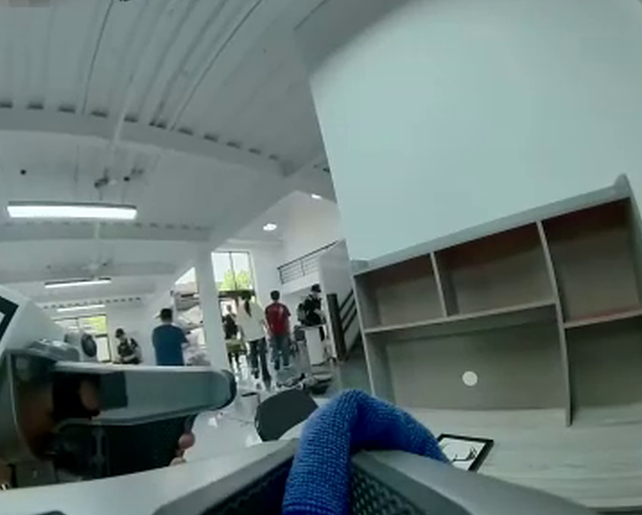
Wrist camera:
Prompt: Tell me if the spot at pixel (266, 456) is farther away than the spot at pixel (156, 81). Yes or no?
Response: no

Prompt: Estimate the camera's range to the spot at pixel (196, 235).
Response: 13.1 ft

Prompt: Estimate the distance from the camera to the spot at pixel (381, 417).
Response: 0.3 ft

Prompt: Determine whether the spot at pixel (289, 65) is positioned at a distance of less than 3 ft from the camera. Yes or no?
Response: no

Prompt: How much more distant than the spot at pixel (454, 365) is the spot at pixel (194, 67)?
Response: 2.6 ft

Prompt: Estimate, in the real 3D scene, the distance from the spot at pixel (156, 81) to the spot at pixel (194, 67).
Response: 1.0 ft

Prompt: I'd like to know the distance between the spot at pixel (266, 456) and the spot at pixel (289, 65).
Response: 7.6 ft

